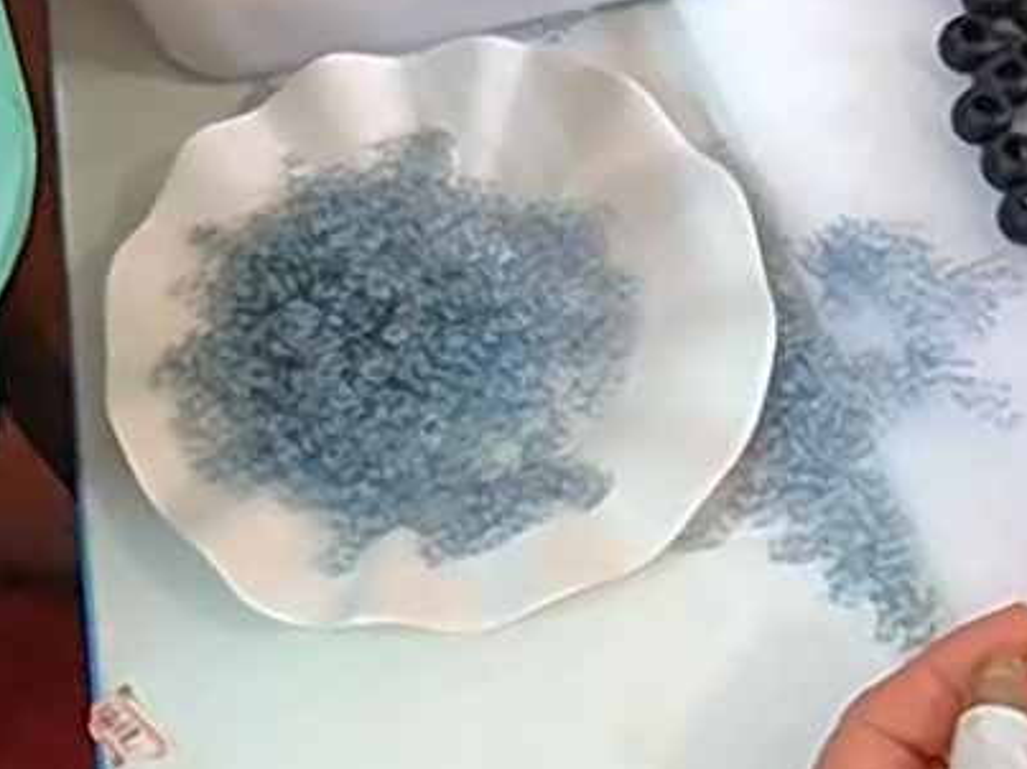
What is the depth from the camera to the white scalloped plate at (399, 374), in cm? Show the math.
Edges: (105, 334), (776, 334)
Real span across the view ≈ 19.3 cm
Span in pixels = 776 - 105 = 671 px
Focal length ≈ 1540 px
Distance from the camera = focal length × real span / span in pixels = 1540 × 19.3 / 671 = 44.3 cm
